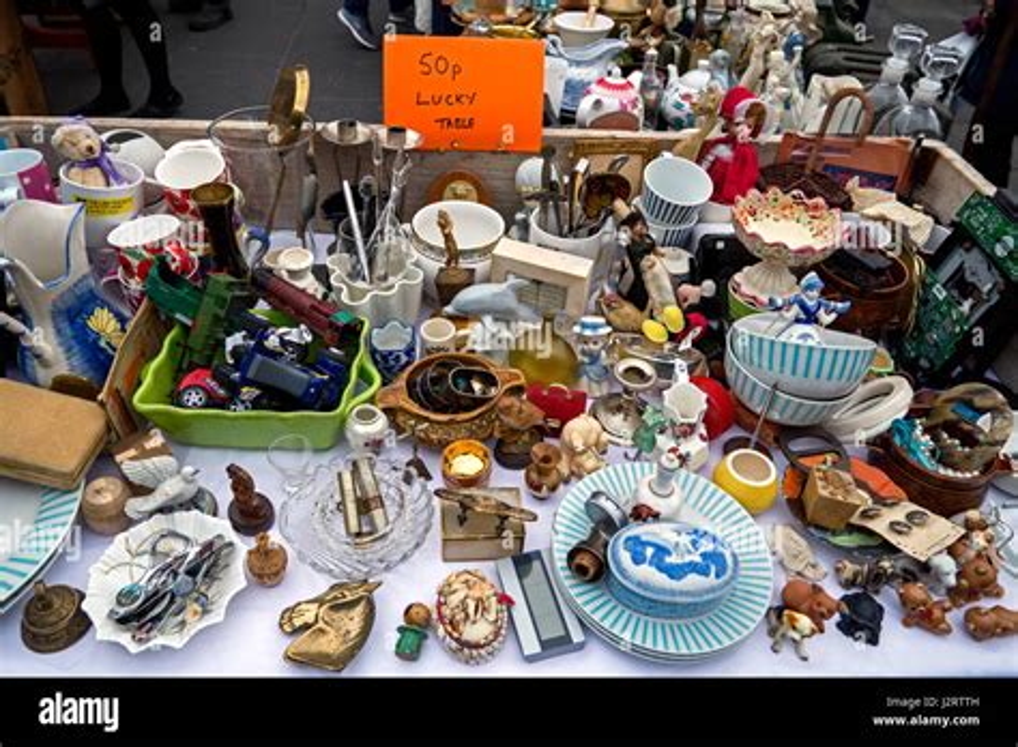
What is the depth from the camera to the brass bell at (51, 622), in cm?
84.3
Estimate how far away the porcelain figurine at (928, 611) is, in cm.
89.6
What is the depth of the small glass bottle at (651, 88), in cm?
174.1
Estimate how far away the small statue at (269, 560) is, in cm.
89.6
